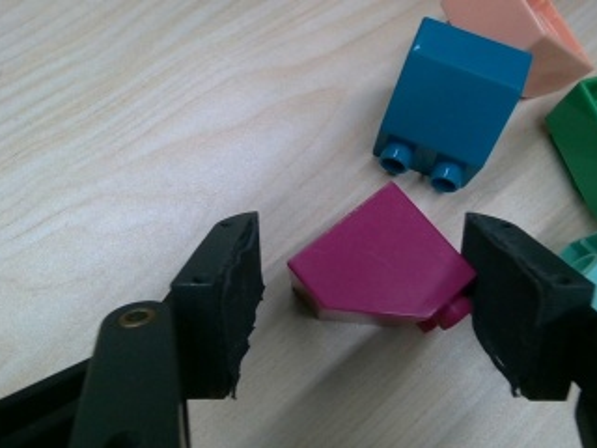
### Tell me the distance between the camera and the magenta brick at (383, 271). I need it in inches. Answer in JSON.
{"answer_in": 3}

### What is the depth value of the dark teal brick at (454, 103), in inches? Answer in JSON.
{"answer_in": 4}

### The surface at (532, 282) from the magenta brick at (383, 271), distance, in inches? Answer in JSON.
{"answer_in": 1}

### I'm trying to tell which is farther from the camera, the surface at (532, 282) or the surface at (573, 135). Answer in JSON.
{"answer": "surface at (573, 135)"}

